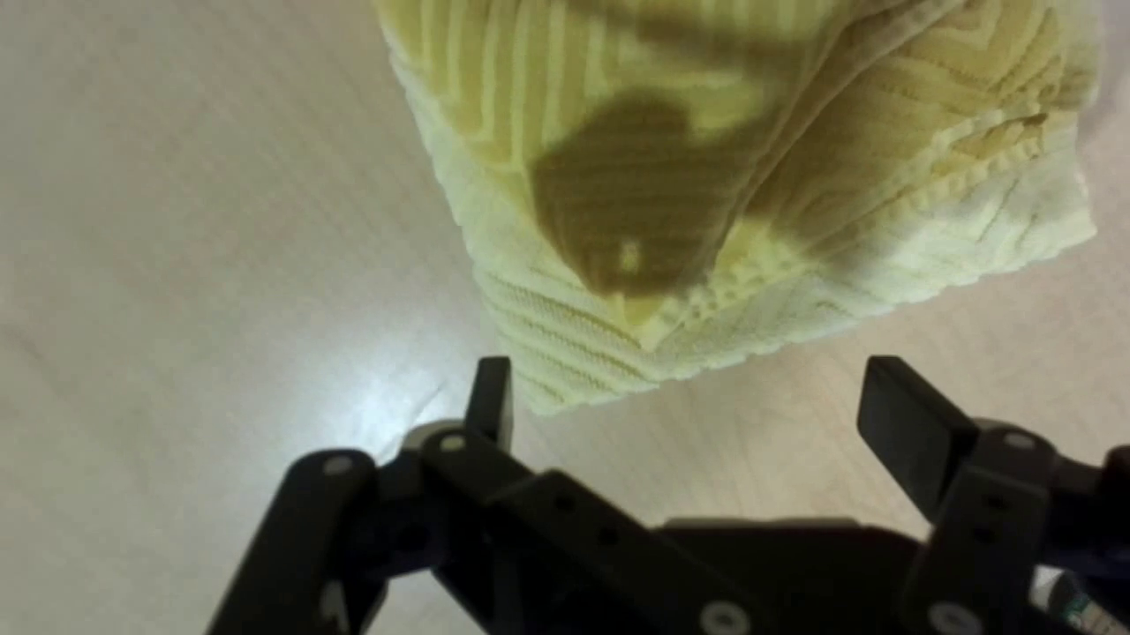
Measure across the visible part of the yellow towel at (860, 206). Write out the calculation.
True span ≈ 21.1 cm
Endpoints: (451, 206), (1087, 206)
Span in pixels = 1087 - 451 = 636 px
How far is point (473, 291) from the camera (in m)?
0.247
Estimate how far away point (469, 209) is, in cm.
21.8
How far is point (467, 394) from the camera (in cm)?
25.7
